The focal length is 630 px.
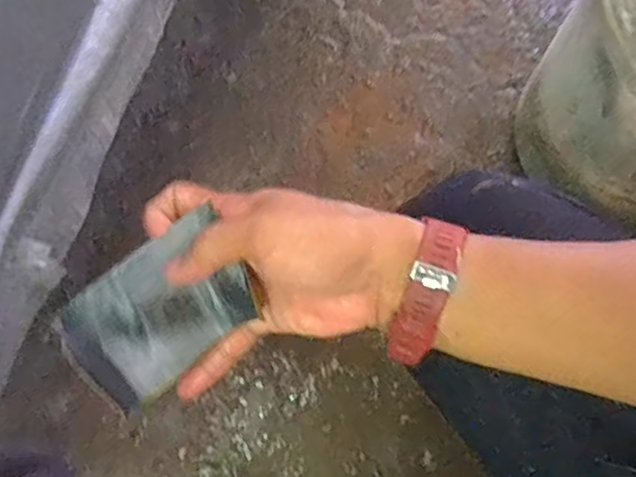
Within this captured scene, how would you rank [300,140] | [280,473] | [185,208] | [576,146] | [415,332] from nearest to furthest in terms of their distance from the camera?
[415,332] < [185,208] < [576,146] < [280,473] < [300,140]

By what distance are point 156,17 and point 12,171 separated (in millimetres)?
232

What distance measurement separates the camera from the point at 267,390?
2.313 feet

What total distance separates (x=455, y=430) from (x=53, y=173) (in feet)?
1.62

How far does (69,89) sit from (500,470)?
0.57 metres

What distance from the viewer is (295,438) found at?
2.302ft

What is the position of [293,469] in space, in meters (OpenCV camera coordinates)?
(-0.027, 0.254, 0.694)

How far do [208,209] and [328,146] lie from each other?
0.43 meters

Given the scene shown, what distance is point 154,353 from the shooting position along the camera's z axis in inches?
14.02

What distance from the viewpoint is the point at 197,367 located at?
37.2cm

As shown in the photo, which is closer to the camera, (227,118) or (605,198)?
(605,198)

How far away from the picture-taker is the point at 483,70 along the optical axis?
2.555ft

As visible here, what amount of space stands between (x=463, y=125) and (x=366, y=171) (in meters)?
0.13

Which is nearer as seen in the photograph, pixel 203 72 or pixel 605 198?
pixel 605 198

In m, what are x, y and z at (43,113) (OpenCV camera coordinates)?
(-0.205, -0.093, 0.464)

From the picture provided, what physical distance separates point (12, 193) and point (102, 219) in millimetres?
290

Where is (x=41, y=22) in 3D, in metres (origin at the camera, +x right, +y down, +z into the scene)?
(-0.190, -0.148, 0.426)

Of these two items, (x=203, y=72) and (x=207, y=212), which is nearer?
(x=207, y=212)

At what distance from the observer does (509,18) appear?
2.592ft

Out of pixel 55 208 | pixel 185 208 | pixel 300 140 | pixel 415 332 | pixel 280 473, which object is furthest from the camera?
pixel 300 140

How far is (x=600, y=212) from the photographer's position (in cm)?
67.5

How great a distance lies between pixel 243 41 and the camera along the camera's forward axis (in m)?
0.79

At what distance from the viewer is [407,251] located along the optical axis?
0.32m
